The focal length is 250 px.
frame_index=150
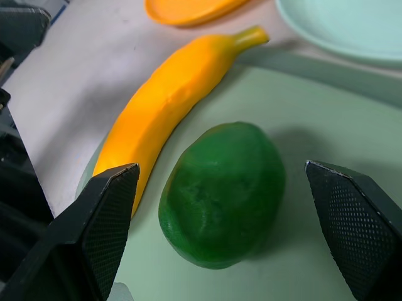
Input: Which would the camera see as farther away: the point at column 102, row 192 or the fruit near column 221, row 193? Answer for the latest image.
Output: The fruit near column 221, row 193
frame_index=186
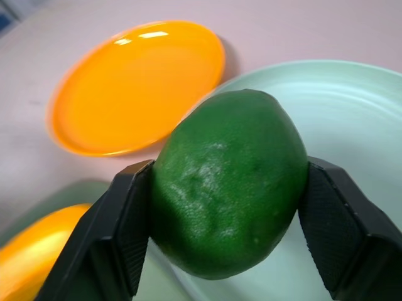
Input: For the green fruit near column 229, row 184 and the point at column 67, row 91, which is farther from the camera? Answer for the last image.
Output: The point at column 67, row 91
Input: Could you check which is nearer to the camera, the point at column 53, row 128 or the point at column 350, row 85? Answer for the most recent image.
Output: The point at column 350, row 85
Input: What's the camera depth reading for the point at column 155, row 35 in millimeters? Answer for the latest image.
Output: 317 mm
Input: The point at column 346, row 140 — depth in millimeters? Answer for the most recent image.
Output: 168 mm
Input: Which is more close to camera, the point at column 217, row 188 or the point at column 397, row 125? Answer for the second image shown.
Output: The point at column 217, row 188
